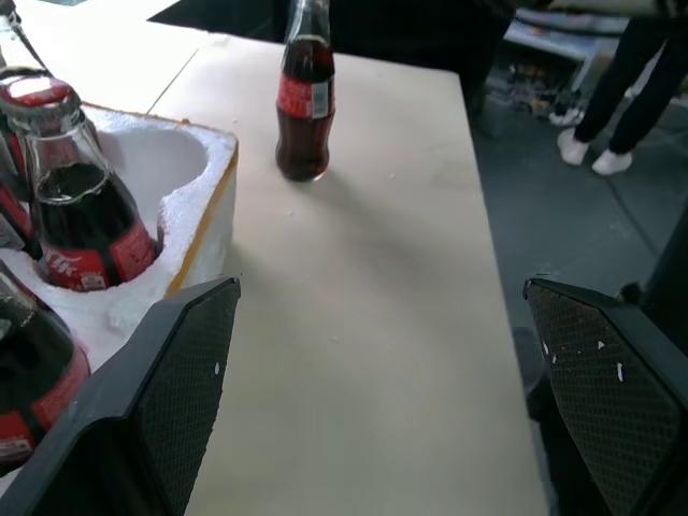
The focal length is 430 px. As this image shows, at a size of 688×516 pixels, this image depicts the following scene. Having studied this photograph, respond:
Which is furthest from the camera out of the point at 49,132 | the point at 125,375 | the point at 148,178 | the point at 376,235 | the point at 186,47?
the point at 186,47

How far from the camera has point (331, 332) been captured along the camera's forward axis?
315mm

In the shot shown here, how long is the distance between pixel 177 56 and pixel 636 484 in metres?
0.663

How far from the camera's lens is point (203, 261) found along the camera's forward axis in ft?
0.916

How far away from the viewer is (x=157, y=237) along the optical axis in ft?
0.820

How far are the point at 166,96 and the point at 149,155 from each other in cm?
26.0

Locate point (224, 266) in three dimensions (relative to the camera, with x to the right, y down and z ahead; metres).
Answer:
(-0.096, 0.004, 0.342)

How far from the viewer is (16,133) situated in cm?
17.0

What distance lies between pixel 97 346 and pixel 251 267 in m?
0.163

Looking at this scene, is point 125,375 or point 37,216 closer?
point 125,375

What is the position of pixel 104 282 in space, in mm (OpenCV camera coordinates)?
(-122, 11, 215)

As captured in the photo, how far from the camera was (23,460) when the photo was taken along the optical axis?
16.9 centimetres

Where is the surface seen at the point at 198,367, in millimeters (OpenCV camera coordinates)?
(-26, 19, 77)

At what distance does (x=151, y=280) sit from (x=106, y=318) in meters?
0.028

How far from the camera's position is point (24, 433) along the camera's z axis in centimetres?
16.2

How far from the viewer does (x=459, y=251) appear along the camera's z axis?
1.293ft

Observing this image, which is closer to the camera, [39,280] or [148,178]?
[39,280]

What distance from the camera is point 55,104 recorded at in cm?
16.7

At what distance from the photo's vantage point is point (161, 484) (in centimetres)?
6.3

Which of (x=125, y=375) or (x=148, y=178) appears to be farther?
(x=148, y=178)

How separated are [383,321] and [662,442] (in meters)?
0.269

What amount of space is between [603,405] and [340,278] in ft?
0.927

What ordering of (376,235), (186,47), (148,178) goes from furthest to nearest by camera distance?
(186,47) → (376,235) → (148,178)
